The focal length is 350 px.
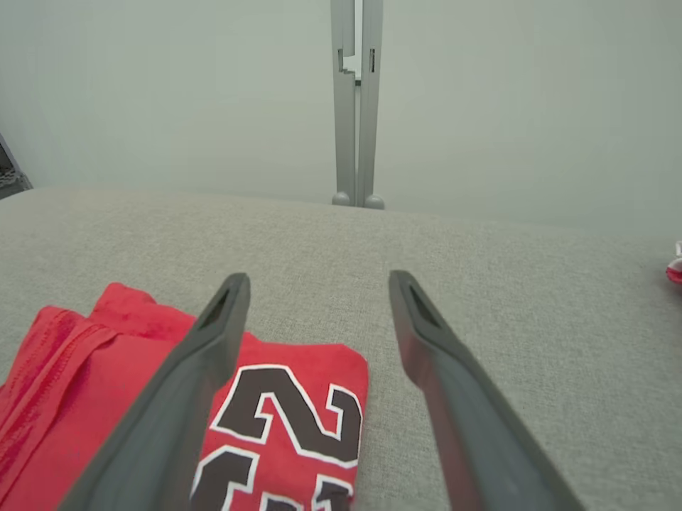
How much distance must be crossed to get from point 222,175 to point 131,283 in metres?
0.529

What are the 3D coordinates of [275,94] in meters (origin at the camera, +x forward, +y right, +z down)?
(0.644, -0.123, -0.302)

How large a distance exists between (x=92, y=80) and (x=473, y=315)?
88.4cm

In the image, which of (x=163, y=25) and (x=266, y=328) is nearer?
(x=266, y=328)

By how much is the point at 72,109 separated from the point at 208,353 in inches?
38.79

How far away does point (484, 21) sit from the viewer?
516mm

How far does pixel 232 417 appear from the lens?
17.4 centimetres

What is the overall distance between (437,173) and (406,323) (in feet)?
2.031

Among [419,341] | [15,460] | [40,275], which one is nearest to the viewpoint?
[419,341]

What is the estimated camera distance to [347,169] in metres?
0.706

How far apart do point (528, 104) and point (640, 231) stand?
30.7 cm

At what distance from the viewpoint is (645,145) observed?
0.565 meters

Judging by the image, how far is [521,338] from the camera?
0.257m

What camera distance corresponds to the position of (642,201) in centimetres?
61.4

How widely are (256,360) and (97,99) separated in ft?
2.744

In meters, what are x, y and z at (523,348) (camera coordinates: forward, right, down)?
(0.250, 0.123, 0.064)

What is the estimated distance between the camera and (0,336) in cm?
25.2

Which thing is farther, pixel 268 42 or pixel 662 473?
pixel 268 42

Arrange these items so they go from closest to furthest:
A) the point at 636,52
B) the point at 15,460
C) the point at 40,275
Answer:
the point at 15,460, the point at 40,275, the point at 636,52

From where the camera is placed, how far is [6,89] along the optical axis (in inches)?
30.02

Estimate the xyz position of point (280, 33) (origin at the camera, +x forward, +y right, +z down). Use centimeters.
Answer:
(58.0, -10.2, -37.9)

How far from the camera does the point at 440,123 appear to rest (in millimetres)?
614
